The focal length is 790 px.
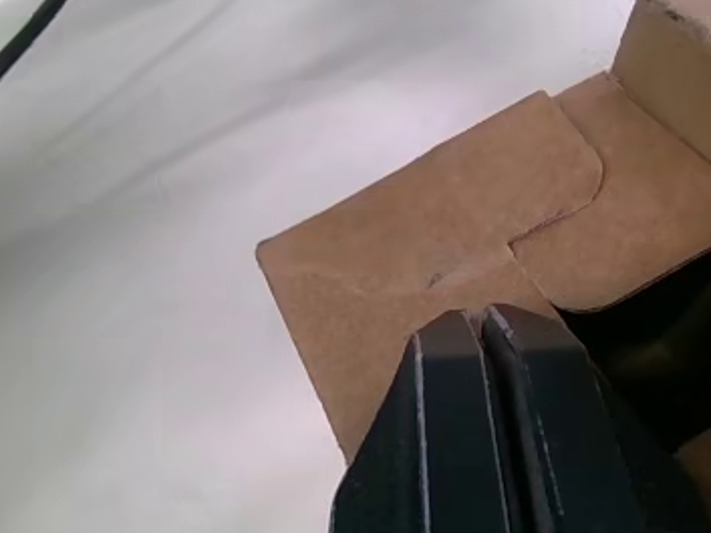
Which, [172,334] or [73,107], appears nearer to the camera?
[172,334]

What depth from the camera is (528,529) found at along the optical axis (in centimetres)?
6.2

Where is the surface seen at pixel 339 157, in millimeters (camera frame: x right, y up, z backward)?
(-4, 31, -226)

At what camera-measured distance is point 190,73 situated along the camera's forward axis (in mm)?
280

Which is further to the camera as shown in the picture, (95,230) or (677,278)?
(95,230)

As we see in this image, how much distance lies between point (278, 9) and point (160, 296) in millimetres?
127

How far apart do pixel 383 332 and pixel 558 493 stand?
55 millimetres

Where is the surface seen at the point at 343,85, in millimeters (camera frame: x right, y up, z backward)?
(-3, 56, -248)

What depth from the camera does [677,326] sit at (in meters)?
0.118

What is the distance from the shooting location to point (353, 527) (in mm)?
64

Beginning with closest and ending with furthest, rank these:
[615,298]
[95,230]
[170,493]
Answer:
[615,298] → [170,493] → [95,230]

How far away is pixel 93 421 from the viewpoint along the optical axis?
194 mm

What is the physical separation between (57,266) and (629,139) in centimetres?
17.5

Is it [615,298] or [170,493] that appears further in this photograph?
[170,493]

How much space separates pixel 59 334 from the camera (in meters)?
0.218

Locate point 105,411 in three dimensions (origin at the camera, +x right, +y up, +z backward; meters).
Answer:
(-0.060, -0.035, -0.195)

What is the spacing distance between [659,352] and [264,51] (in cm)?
19.5

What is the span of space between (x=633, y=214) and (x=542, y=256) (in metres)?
0.015

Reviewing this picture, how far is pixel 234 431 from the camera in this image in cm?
17.7

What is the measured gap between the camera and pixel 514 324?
9.1 centimetres

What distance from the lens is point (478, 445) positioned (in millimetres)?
66

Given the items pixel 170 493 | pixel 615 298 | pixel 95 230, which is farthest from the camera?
pixel 95 230

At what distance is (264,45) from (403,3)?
0.050m
